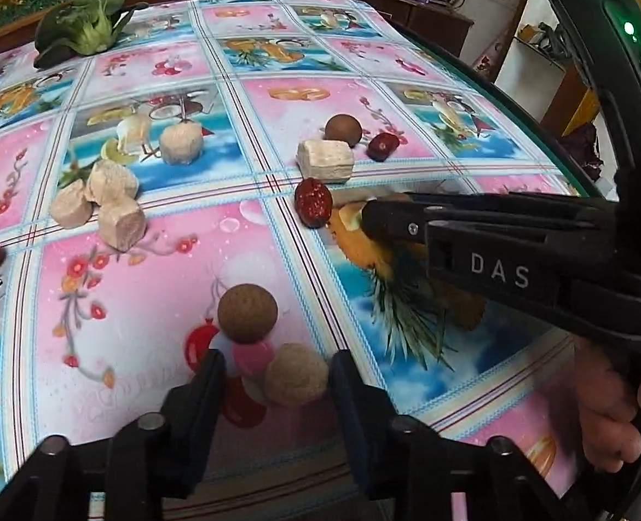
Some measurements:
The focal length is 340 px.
how far away is the surface at <204, 450> from the surface at <442, 401> roughly 0.098 metres
What is the true 3D distance from the surface at <386, 425> to the surface at <48, 243>? roughly 0.178 metres
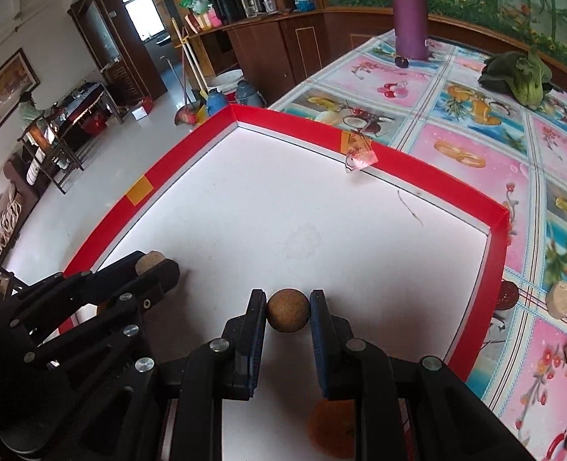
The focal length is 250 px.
how far away is the surface at <258, 208> from the surface at <263, 68> roughly 1.501 metres
What is the true 3D distance from the surface at <362, 109> to the surface at <388, 313>? roughly 0.217 metres
